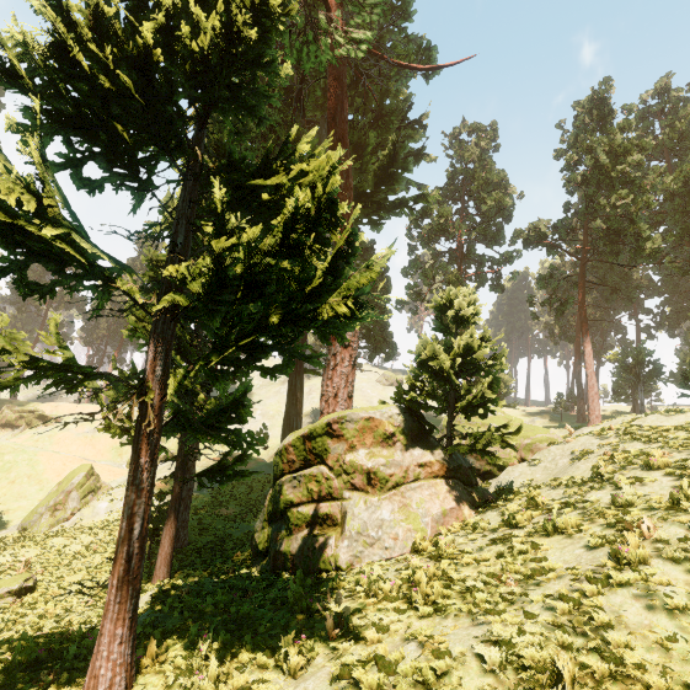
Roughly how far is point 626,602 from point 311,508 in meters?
9.86

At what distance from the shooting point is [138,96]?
288 inches

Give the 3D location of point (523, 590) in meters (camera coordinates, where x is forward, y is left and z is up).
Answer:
(7.12, -3.20, -4.43)

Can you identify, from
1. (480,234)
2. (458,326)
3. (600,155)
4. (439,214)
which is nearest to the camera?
(458,326)

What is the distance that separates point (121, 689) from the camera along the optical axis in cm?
669

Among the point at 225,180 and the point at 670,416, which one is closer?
the point at 225,180

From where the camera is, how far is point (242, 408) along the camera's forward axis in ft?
37.0

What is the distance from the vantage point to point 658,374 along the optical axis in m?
40.7

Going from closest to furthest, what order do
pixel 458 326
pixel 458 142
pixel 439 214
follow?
pixel 458 326
pixel 439 214
pixel 458 142

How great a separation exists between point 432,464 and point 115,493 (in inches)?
1139

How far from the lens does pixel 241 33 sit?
7177 millimetres

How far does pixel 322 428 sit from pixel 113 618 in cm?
855

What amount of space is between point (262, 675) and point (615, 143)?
1609 inches

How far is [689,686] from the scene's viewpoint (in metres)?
4.60

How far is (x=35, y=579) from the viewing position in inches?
747

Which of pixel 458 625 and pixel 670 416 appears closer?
pixel 458 625

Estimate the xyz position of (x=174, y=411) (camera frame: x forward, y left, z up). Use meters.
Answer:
(10.58, 4.63, -1.80)

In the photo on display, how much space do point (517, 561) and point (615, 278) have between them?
4808 cm

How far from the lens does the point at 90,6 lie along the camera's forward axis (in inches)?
272

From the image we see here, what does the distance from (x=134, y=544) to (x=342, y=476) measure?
25.2 feet

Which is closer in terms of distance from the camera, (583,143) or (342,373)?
(342,373)

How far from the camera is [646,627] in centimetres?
546

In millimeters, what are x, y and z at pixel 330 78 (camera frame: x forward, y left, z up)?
(20990, 803, 14206)
